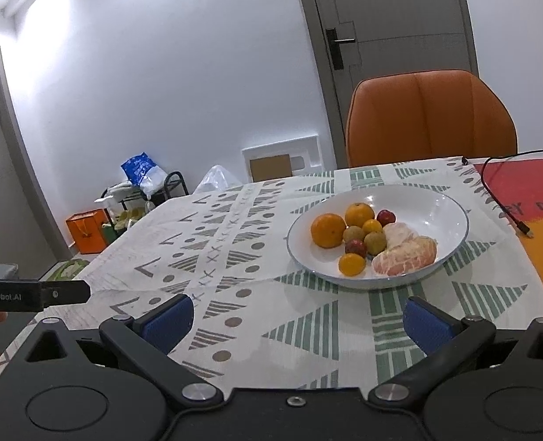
* **depth of the spot at (28, 125):** 7.0 ft
* **more distant of the spot at (461, 293) / the spot at (295, 279):** The spot at (295, 279)
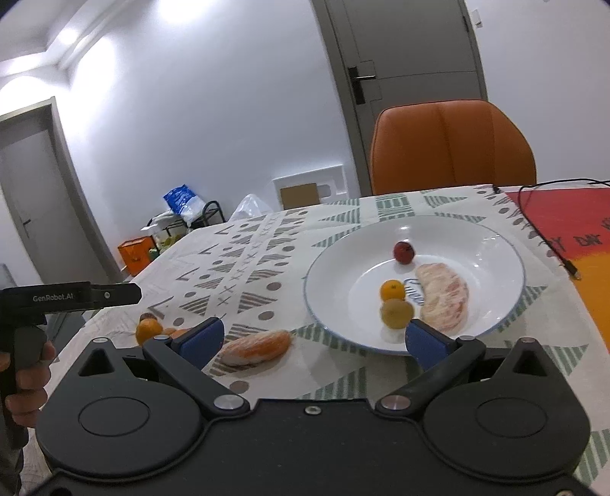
* **depth of the spot at (376, 160):** 2.2 ft
* **more distant of the spot at (389, 299) / the spot at (264, 153):** The spot at (264, 153)
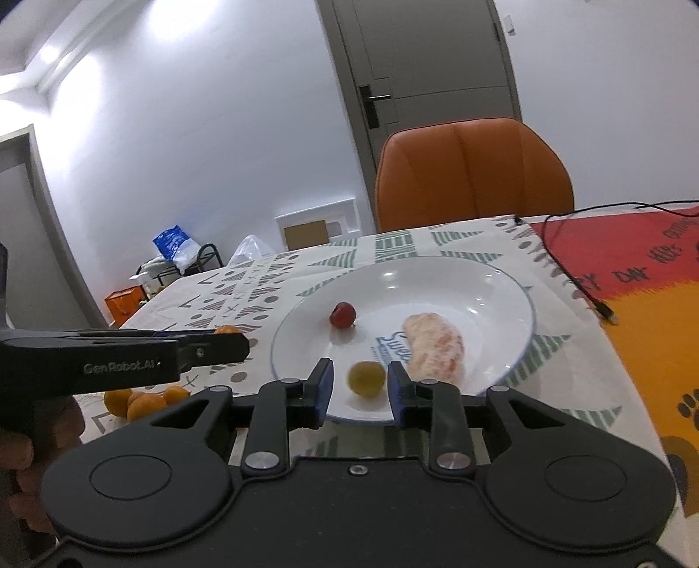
* **depth of the spot at (506, 43):** 3.8 ft
* **more distant of the spot at (451, 109) / the spot at (109, 411):** The spot at (451, 109)
